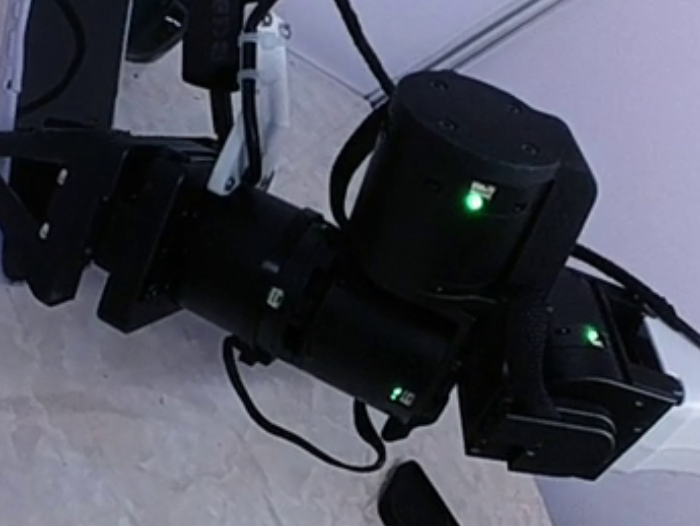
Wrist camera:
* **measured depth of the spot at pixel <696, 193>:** 808 mm
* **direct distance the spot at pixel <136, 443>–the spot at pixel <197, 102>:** 310 mm
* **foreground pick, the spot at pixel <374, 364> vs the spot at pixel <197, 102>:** The spot at pixel <374, 364>
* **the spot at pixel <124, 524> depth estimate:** 299 mm
